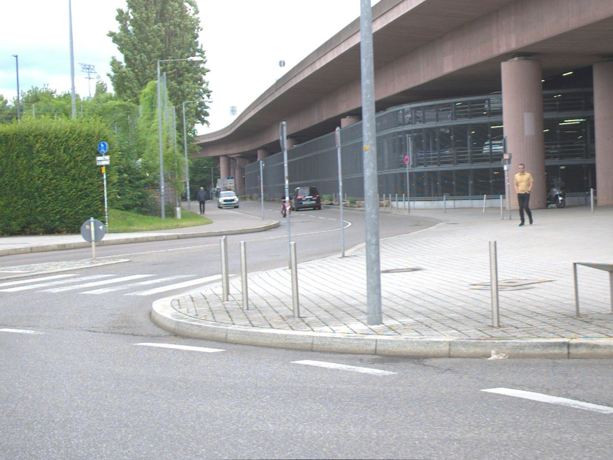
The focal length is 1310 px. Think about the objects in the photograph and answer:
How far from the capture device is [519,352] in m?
12.6

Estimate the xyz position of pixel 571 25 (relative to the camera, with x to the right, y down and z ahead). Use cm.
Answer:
(1154, -885, 5702)

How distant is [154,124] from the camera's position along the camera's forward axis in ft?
261

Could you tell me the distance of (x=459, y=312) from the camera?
15731 millimetres

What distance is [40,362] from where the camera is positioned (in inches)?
548

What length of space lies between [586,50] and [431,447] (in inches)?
2282

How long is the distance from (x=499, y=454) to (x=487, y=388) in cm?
295

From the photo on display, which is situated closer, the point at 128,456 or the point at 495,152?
the point at 128,456

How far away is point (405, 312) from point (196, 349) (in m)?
2.78

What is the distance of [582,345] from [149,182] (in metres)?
55.8

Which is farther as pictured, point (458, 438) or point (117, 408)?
point (117, 408)

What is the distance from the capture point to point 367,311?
16.6 m

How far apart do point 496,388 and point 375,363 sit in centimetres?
239

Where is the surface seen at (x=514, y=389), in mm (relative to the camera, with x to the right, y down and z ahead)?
(1720, 1306, 10833)

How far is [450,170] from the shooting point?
78168 mm

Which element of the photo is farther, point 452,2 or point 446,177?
point 446,177

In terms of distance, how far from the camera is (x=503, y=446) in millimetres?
8224

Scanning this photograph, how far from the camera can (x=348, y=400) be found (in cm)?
1032

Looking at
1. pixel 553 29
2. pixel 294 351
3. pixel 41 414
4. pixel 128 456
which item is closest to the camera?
pixel 128 456

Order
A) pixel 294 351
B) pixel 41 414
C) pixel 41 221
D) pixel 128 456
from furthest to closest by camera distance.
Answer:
1. pixel 41 221
2. pixel 294 351
3. pixel 41 414
4. pixel 128 456

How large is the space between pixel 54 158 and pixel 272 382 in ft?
116

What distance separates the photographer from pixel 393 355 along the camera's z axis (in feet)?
43.9

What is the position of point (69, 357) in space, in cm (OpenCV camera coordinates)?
(-261, 139, 1449)
